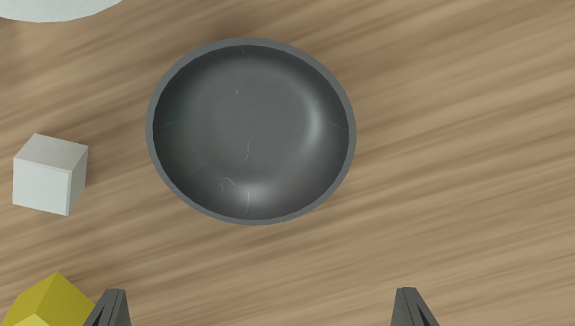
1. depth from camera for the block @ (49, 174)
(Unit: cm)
23.2 cm.
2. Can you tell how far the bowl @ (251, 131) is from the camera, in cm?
24.4 cm.
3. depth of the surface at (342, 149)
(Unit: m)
0.232 m.
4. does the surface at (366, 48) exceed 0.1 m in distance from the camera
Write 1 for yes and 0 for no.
1
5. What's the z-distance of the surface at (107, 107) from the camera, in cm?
24.3 cm.
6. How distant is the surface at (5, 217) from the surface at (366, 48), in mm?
191 mm.
